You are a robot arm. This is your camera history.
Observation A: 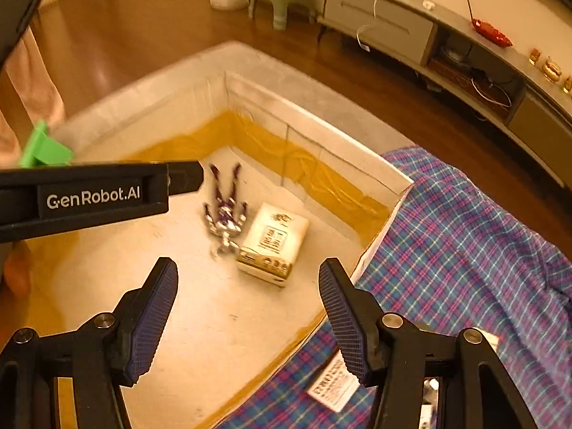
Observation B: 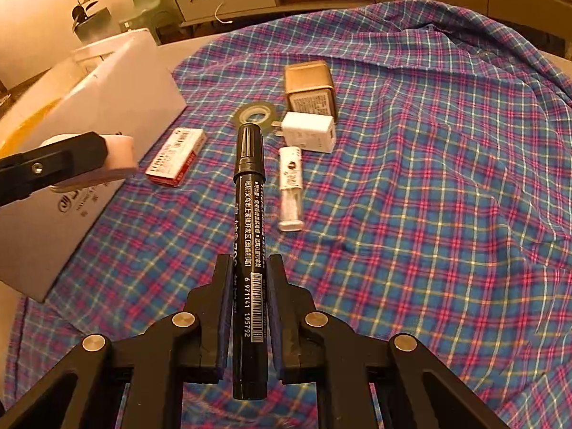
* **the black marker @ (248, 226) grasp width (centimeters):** 1.3
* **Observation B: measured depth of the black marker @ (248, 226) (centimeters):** 12.6
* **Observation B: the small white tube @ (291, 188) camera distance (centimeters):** 23.4
